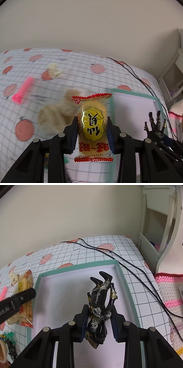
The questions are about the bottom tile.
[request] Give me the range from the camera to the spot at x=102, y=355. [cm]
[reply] 10.7 cm.
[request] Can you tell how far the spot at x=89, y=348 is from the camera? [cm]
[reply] 11.9 cm.
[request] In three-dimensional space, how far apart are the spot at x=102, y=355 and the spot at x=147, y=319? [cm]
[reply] 11.6 cm.
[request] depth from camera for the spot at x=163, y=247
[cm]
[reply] 21.2 cm.
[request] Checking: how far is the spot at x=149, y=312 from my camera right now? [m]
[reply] 0.145 m.
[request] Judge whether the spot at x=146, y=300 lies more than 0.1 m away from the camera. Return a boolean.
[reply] True
